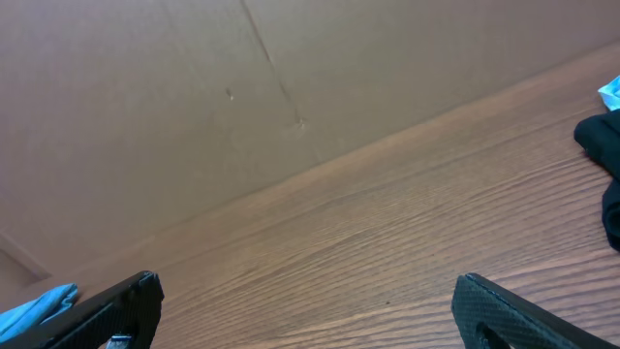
left or right of the jaws: the black garment @ x=597, y=130 Answer: right
Say the depth of the black garment @ x=597, y=130. Report lengths in centimetres. Leave out the unit. Answer: 31.9
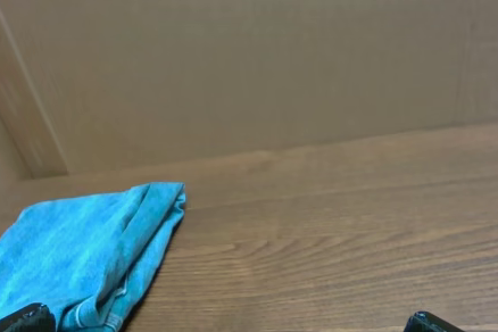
left or right of the jaws: the blue denim Answer: left
Say the depth of the blue denim. Report lengths in centimetres. Leave out the unit. Answer: 37.7
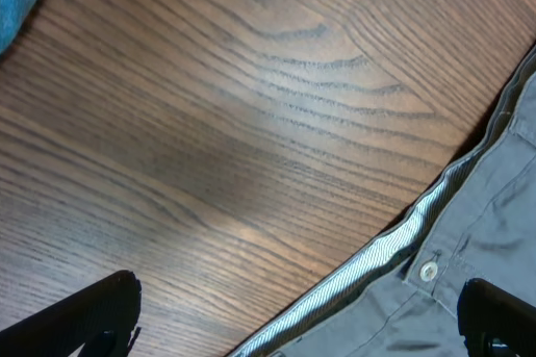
left or right of the jaws: the blue denim @ x=1, y=1 Answer: left
Say the depth of the blue denim @ x=1, y=1. Report lengths in centimetres. Leave out the unit. Answer: 13.0
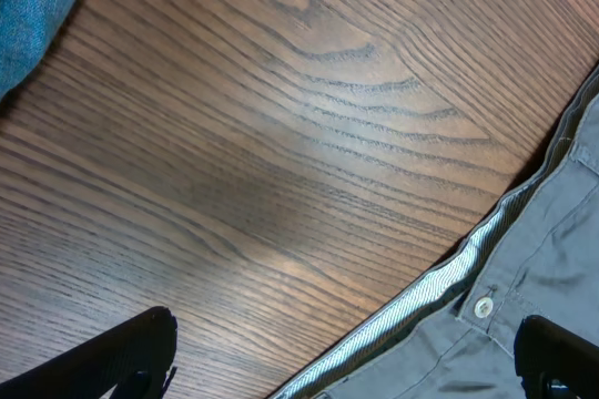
left or right of the jaws: the grey shorts @ x=580, y=255 Answer: right
Say the depth of the blue denim @ x=28, y=20. Report lengths in centimetres. Leave out the unit. Answer: 13.0
